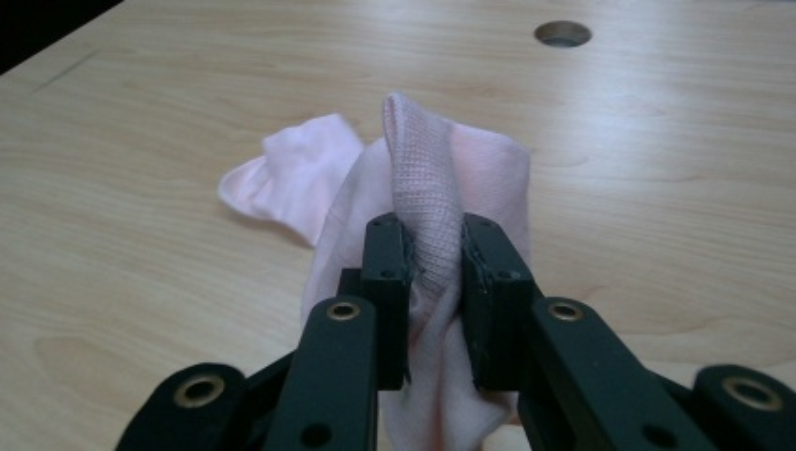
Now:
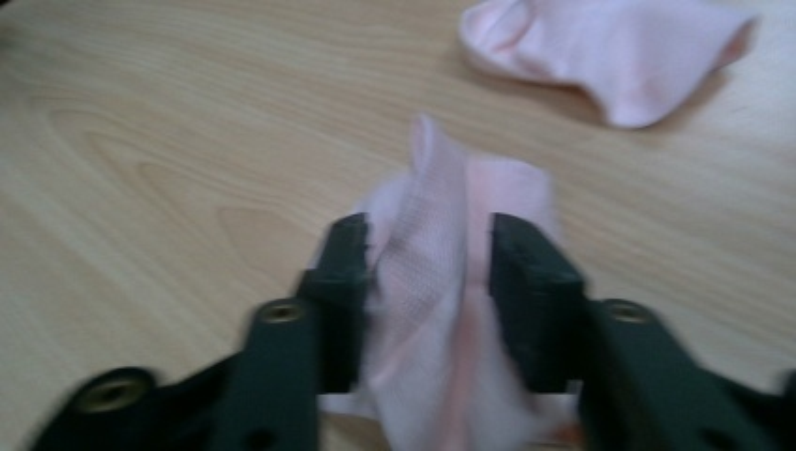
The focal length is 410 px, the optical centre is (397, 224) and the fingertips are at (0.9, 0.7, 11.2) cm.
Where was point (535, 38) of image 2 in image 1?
[266, 192]
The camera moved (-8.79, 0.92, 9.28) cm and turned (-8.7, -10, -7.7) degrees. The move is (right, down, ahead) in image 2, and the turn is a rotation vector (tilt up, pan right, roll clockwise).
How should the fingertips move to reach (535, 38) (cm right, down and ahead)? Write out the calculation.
Match in image 1: (266, 192)
Lens distortion: small
Without the rotation = (266, 192) rotated by (8.7, 10, 7.7) degrees = (348, 118)
Parallax in x = 348 − 535 = -187 px
Pixels from centre = 348 − 397 = -49 px
Depth = (focal length × move right − pixels from centre × move ahead) / parallax = (410 × (-8.79) − (-49) × 9.28) / (-187) = (-3603.9 − (-454.72)) / (-187) = -3149.18 / (-187) = 16.8 cm
Right of the camera = (x − centre x) × depth / focal length = (535 − 397) × 16.8 / 410 = 5.7 cm
Down from the camera = (y − centre y) × depth / focal length = (38 − 224) × 16.8 / 410 = -7.6 cm
Offset = (right, down, depth) − fingertips = (5.7, -7.6, 16.8) − (0.9, 0.7, 11.2) = (4.8, -8.3, 5.6) cm
Between the fingers? no
